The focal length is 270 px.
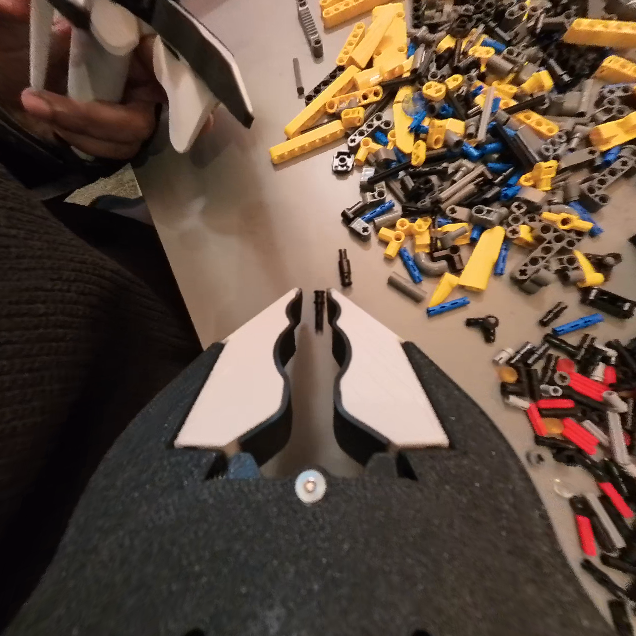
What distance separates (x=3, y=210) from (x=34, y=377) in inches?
3.30

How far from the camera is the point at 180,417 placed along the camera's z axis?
69 mm

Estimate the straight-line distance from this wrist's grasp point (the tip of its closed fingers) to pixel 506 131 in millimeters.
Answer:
150

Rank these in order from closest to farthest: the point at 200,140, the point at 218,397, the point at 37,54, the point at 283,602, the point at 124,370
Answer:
1. the point at 283,602
2. the point at 218,397
3. the point at 37,54
4. the point at 124,370
5. the point at 200,140

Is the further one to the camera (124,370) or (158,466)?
(124,370)

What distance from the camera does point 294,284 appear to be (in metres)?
0.175

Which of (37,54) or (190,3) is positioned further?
(190,3)

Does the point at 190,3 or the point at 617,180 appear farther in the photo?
the point at 190,3

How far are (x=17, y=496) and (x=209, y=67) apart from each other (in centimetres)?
20.2

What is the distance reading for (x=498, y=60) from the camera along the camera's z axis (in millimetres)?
169

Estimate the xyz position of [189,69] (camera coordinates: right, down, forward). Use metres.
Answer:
(-0.068, -0.131, 0.141)

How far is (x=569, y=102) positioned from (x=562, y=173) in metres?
0.047

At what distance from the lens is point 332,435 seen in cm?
15.4

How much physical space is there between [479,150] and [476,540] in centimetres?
20.5

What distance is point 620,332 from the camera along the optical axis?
144 millimetres

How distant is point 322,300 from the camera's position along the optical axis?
168 millimetres

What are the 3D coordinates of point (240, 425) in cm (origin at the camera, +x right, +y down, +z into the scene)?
(-2.0, 2.7, 6.8)

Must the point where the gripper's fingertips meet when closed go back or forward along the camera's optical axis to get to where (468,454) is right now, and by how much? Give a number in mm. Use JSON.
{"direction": "back", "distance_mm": 91}

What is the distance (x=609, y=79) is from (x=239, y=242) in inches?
10.26

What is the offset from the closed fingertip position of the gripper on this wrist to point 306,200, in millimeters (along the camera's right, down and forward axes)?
(-8, -68, 34)

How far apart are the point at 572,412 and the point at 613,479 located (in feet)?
0.108

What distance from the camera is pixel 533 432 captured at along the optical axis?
140 millimetres

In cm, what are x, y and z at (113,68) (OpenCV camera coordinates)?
(-12.0, -14.6, 15.6)

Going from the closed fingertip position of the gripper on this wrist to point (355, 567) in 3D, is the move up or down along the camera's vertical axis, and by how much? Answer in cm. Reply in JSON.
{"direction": "down", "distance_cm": 5.4}

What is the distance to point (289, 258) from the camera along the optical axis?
179mm

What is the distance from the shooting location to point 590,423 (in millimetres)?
134

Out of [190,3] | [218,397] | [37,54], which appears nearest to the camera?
[218,397]
